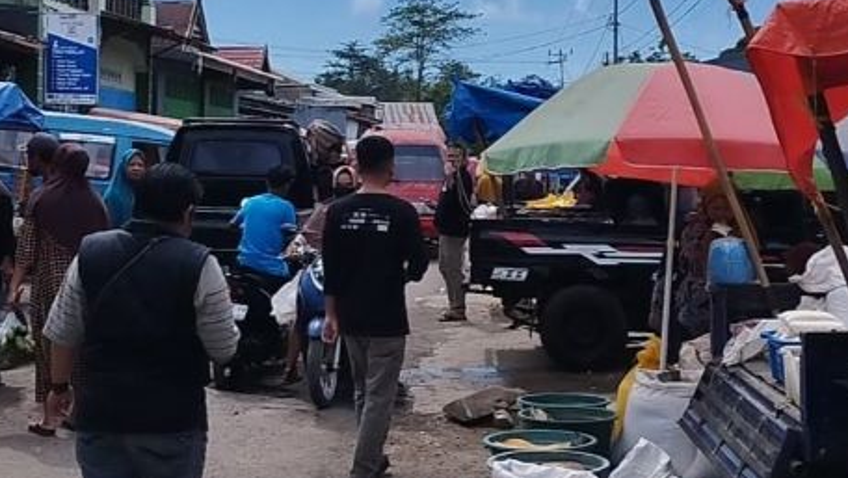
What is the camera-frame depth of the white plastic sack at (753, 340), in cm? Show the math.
Edges: (722, 362), (779, 322)
True size parallel to the image plane ≈ 29.7 cm
Size in pixels = √((779 - 722)² + (362 - 322)²) = 70 px
Focal length ≈ 1330 px
Distance from the camera = focal length × true size / size in pixels = 1330 × 29.7 / 70 = 564.3 cm
